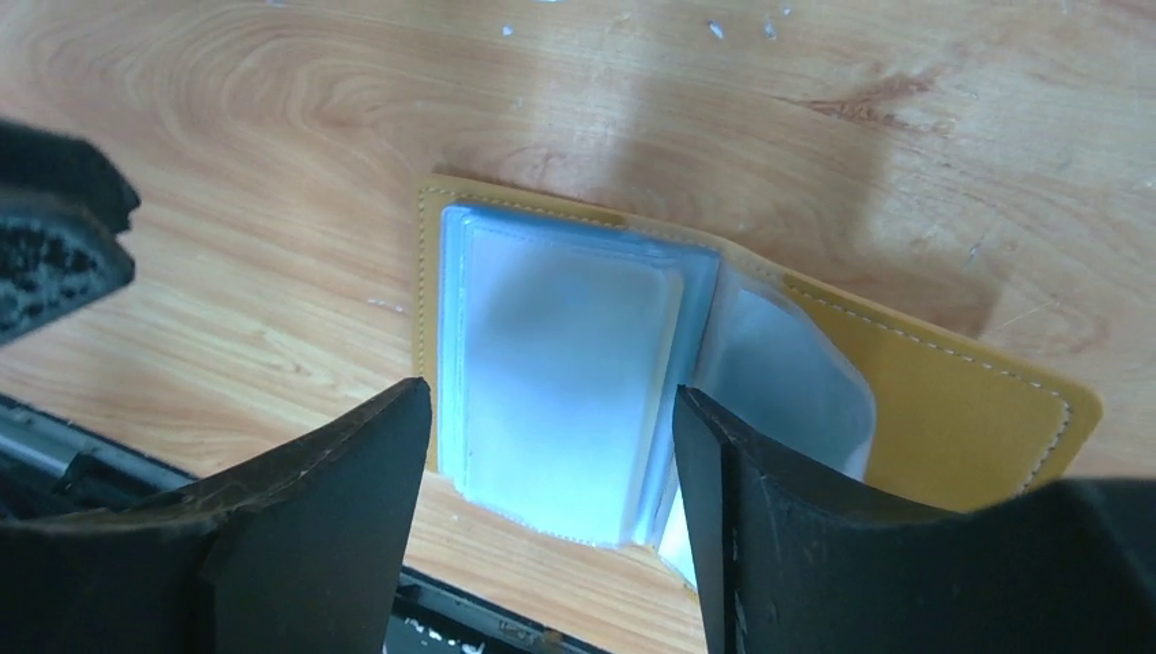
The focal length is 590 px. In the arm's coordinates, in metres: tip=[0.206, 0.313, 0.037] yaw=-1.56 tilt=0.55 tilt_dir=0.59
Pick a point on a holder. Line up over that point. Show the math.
Holder: pixel (954, 395)
Spot straight below the gripper: (561, 377)
Error right in the picture ≈ 0.089 m
Error up in the picture ≈ 0.013 m (as if seen from straight overhead; perspective puts the point's pixel below the landing spot)
Picture right, in the arm's axes = (cos(yaw), sin(yaw)) = (cos(-1.56), sin(-1.56)) = (0.011, -1.000)
Picture up, in the arm's axes = (-sin(yaw), cos(yaw)) = (1.000, 0.011)
Move = error right × picture right + error up × picture up = 0.089 × (0.011, -1.000) + 0.013 × (1.000, 0.011) = (0.014, -0.089) m
Target = tip + move = (0.206, 0.313) + (0.014, -0.089) = (0.220, 0.224) m
Length of the move = √(0.014² + (-0.089)²) = 0.090 m
Lined up to begin with (within 0.02 m)? 0.090 ≥ 0.02, so no
